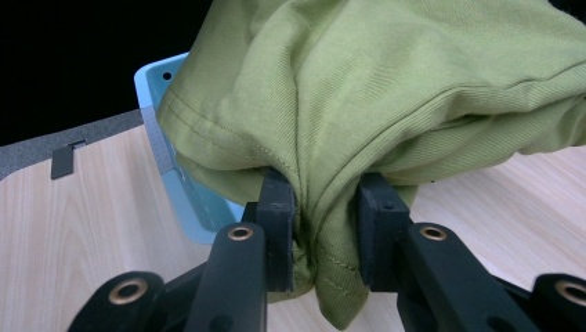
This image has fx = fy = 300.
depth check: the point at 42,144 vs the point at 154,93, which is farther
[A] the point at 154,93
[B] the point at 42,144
B
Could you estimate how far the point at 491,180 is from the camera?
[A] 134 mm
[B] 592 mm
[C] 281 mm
C
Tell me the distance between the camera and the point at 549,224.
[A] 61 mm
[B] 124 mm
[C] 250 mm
C
